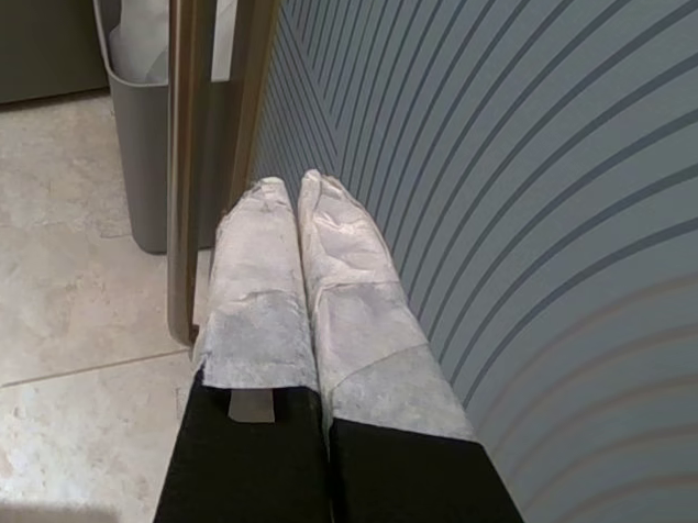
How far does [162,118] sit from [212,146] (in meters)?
0.146

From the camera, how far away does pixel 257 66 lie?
16.65 inches

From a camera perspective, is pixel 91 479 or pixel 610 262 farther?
pixel 91 479

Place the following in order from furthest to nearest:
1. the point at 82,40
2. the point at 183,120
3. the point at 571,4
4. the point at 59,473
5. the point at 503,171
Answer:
the point at 82,40 > the point at 59,473 > the point at 183,120 > the point at 503,171 > the point at 571,4

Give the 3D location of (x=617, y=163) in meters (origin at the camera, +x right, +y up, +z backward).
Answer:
(0.073, 0.028, -0.211)

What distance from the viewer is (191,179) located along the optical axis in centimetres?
47.3

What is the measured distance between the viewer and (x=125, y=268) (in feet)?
2.632

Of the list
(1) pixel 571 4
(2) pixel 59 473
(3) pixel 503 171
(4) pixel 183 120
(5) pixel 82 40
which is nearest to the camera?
(1) pixel 571 4

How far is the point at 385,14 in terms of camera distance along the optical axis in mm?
308

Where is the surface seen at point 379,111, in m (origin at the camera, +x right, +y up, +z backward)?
(0.013, 0.070, -0.331)

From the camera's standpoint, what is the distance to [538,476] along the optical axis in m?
0.277

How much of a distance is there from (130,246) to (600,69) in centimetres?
69.5

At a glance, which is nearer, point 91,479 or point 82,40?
point 91,479

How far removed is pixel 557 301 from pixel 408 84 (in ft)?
0.369

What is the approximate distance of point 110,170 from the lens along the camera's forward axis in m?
0.863

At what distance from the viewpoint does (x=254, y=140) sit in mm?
489

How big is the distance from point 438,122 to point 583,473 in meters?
0.137

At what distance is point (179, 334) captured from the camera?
26.92 inches

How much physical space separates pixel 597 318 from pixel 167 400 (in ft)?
1.923

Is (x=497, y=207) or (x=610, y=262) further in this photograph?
(x=497, y=207)

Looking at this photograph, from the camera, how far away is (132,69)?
0.705 m

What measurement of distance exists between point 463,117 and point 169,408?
21.99 inches

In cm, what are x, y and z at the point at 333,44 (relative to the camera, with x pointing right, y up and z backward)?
(-0.9, 11.1, -36.0)
